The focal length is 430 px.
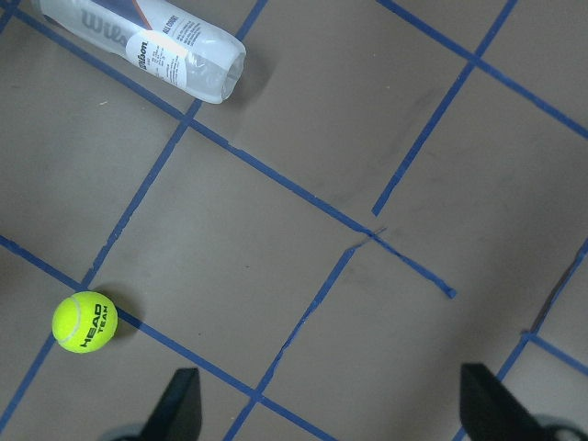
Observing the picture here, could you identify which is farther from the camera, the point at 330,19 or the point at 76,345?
the point at 330,19

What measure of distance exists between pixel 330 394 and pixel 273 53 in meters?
0.412

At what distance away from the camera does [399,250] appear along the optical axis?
0.509m

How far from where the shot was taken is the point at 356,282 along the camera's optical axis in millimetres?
511

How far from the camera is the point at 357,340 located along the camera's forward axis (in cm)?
51.5

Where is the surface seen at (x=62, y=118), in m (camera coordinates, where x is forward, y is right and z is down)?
(0.498, -0.272, -0.121)

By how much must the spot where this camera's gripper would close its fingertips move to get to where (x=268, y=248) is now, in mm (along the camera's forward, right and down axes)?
(348, -44, -26)

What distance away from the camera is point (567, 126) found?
1.644 ft

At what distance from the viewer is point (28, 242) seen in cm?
50.6

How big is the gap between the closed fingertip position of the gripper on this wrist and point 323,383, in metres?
0.384

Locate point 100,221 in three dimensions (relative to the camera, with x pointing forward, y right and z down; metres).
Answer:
(0.505, -0.230, 0.000)

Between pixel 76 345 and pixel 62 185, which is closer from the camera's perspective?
pixel 76 345

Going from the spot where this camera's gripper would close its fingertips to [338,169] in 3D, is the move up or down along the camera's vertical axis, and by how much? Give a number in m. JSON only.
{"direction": "up", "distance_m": 0.120}

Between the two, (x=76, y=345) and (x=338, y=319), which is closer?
(x=76, y=345)

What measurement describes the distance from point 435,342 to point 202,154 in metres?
0.358

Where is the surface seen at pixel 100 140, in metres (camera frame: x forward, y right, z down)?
(0.499, -0.228, -0.096)

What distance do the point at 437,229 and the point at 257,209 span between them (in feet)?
0.706

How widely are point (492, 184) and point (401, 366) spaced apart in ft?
0.799

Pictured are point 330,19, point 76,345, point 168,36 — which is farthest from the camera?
point 330,19

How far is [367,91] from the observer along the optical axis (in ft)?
1.634

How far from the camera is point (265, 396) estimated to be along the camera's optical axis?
519 millimetres

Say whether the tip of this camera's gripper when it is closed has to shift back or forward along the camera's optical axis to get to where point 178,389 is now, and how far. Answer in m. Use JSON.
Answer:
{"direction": "back", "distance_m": 0.032}

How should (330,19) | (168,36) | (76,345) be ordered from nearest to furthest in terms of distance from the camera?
(168,36)
(76,345)
(330,19)

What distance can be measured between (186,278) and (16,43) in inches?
13.29

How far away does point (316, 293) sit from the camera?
512 millimetres

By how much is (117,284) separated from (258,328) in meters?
0.177

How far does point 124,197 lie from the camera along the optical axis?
0.503 metres
